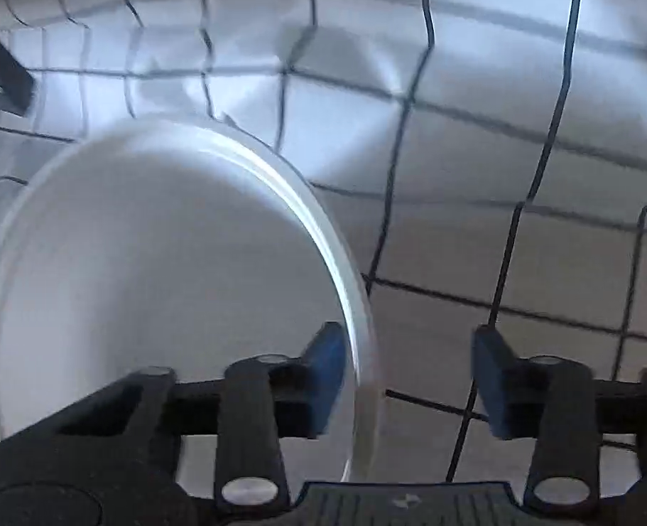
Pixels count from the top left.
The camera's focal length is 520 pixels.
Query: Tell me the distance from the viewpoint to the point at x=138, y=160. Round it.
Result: 14 cm.
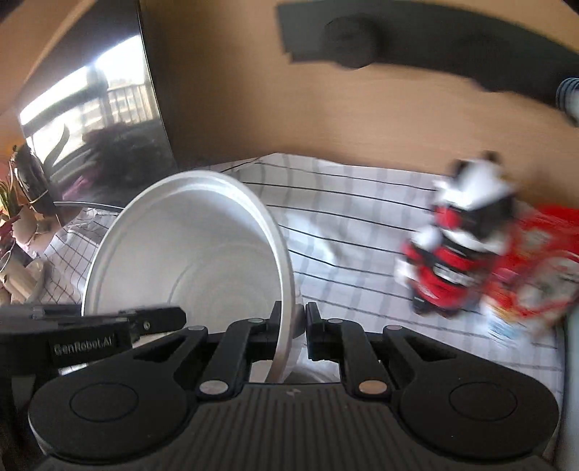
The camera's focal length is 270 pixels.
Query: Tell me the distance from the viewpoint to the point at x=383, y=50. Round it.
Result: 23 cm.
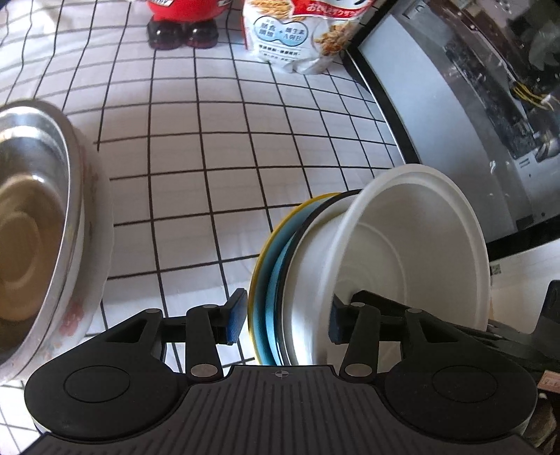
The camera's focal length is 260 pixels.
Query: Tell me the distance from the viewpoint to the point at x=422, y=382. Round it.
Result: 5 cm.
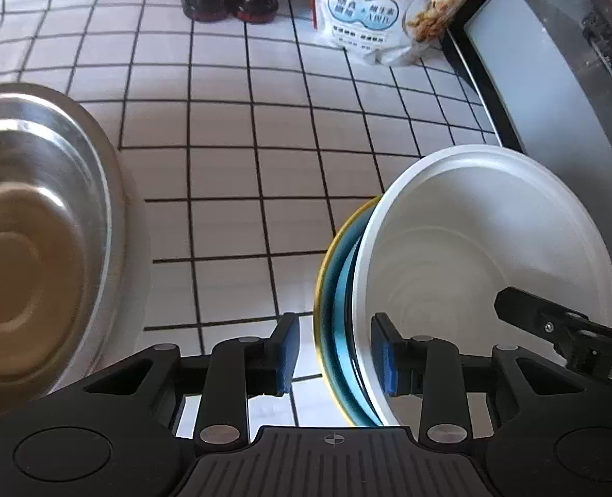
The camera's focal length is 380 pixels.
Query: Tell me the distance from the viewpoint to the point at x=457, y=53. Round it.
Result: 37 cm.
